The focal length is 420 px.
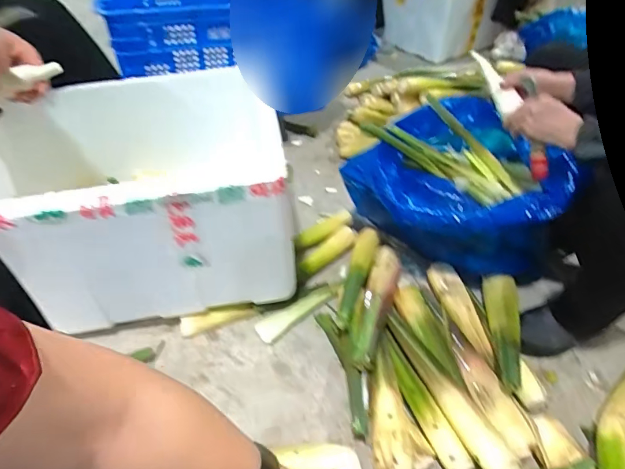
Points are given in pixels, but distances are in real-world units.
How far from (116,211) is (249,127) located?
0.470m

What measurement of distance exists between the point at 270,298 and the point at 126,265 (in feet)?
0.853

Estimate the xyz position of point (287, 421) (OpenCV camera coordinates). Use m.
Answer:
(-0.040, 0.307, 0.695)

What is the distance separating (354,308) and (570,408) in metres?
0.409

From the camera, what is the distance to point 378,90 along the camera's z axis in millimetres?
1350

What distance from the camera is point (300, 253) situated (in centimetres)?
95.8

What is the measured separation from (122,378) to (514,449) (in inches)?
23.95

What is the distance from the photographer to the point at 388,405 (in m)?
0.646

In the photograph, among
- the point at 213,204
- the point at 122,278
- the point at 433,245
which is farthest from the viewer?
the point at 433,245

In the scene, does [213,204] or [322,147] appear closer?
[213,204]

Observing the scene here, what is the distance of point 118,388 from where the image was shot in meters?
0.250

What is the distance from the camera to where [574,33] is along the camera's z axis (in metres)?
1.554

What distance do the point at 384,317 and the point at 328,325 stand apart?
0.355 ft

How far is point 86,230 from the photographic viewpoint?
0.622m

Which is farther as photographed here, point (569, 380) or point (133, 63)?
point (133, 63)

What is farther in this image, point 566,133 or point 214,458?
point 566,133

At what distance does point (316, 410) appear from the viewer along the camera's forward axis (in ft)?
2.325

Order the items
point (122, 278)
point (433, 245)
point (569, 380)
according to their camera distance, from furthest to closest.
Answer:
point (433, 245) > point (569, 380) > point (122, 278)

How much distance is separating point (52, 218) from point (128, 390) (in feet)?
1.459

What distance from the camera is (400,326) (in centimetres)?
79.0

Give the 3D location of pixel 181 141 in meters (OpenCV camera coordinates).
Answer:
(-0.319, -0.226, 1.033)

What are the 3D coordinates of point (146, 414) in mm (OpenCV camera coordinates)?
(-102, 111, 260)

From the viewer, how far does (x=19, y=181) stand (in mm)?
851
